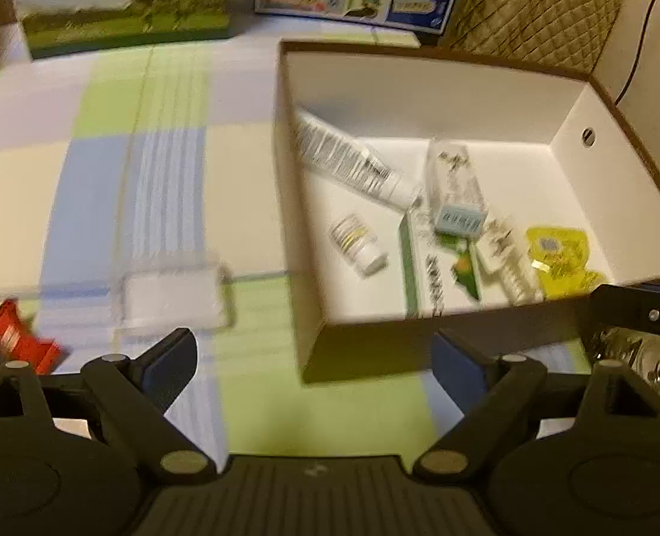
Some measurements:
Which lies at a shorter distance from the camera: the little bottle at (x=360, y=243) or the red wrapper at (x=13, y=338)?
Looking at the little bottle at (x=360, y=243) and the red wrapper at (x=13, y=338), the camera sits closer to the red wrapper.
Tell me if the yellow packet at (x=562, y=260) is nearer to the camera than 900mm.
yes
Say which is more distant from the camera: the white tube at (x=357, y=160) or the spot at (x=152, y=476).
Of the white tube at (x=357, y=160) and the spot at (x=152, y=476), the more remote from the camera is the white tube at (x=357, y=160).
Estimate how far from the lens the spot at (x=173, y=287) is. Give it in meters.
The estimated depth of the spot at (x=173, y=287) from the camera is 0.332m.
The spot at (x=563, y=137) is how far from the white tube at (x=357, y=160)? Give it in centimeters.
The distance separating the white tube at (x=357, y=160) and the spot at (x=563, y=137) is roughly 26.6cm.
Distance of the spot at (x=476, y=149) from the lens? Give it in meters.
The range from the camera to the spot at (x=476, y=149) is 0.459m.
